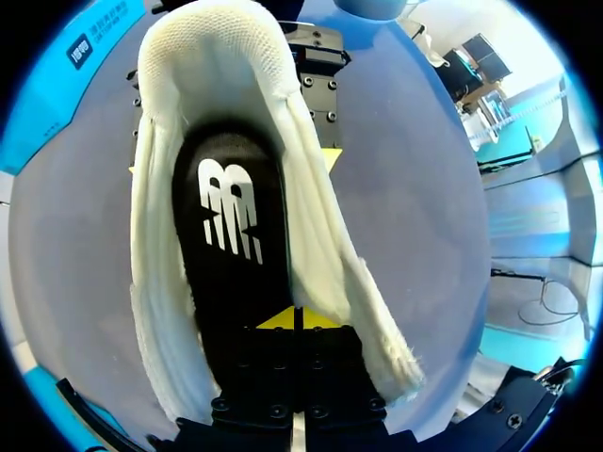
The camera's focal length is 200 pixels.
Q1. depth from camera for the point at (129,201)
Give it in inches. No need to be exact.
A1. Roughly 5in

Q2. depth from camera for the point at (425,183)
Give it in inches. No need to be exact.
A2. Roughly 8in

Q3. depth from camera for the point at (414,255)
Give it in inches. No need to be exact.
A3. Roughly 7in

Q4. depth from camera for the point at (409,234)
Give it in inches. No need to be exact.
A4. Roughly 7in

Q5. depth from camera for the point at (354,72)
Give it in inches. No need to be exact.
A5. Roughly 7in

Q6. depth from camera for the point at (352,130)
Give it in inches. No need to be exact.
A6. Roughly 7in

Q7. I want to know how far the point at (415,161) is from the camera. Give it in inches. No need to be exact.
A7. Roughly 7in

